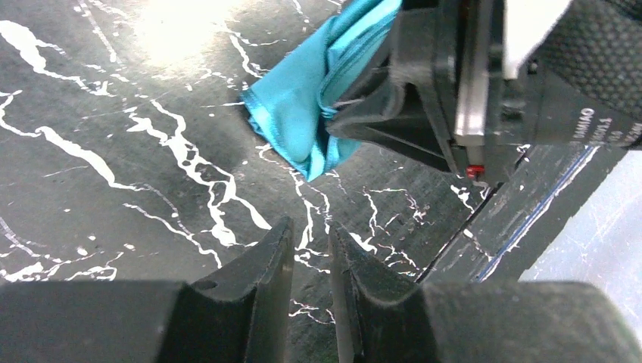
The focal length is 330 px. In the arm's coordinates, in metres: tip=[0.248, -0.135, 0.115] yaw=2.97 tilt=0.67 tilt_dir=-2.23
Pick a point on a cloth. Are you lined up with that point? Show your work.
Cloth: pixel (291, 97)
Where the gripper would land, going straight down: (263, 169)
Error right in the picture ≈ 0.012 m
Error up in the picture ≈ 0.053 m
Picture right, in the arm's axes = (cos(yaw), sin(yaw)) = (cos(2.97), sin(2.97)) = (-0.985, 0.171)
Picture up, in the arm's axes = (-sin(yaw), cos(yaw)) = (-0.171, -0.985)
Move = error right · picture right + error up · picture up = 0.012 · (-0.985, 0.171) + 0.053 · (-0.171, -0.985) = (-0.021, -0.050) m
Target = tip + move = (0.248, -0.135) + (-0.021, -0.050) = (0.227, -0.185) m
Distance to move = √((-0.021)² + (-0.050)²) = 0.054 m
Lined up (within 0.02 m)? 0.054 ≥ 0.02, so no
